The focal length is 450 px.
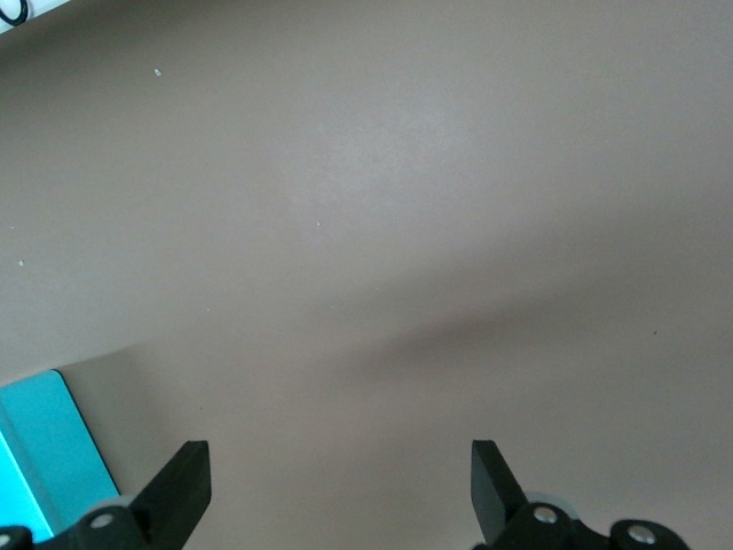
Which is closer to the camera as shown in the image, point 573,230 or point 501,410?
point 573,230

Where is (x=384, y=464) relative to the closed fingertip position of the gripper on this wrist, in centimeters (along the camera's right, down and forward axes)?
(2.7, 15.7, 36.1)

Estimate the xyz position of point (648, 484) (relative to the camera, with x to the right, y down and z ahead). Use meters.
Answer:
(0.315, 0.230, 0.496)

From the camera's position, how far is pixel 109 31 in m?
0.469

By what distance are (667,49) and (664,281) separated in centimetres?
22.5

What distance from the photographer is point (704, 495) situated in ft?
1.615

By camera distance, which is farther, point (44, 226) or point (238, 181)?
point (44, 226)

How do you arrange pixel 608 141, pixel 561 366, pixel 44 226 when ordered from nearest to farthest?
1. pixel 608 141
2. pixel 561 366
3. pixel 44 226

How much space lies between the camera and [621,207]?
44.9 cm

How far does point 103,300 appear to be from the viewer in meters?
0.525

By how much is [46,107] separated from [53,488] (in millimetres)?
422

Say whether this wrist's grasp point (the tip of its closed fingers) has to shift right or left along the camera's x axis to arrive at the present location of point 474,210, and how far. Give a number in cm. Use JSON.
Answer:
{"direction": "right", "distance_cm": 12.0}

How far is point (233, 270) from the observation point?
50.2 centimetres

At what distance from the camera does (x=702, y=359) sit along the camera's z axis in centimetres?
46.7

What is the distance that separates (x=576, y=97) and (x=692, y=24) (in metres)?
0.117

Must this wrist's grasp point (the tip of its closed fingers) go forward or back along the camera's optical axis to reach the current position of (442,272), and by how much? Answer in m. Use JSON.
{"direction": "forward", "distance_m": 0.314}

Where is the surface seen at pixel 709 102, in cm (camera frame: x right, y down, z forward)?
(32.7, -17.1, 42.4)

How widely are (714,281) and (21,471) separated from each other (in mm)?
741

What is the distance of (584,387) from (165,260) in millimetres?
492

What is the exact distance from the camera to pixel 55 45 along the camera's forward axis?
47.7 centimetres

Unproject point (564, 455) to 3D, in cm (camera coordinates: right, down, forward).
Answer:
(22.0, 19.9, 50.1)

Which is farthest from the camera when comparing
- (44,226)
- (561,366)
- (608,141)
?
(44,226)

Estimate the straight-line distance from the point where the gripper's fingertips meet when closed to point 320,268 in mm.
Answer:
339

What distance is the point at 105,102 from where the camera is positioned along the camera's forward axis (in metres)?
0.483

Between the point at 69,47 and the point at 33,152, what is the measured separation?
4.88 inches

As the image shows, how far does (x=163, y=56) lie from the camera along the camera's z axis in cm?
46.8

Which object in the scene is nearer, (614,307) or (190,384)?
(614,307)
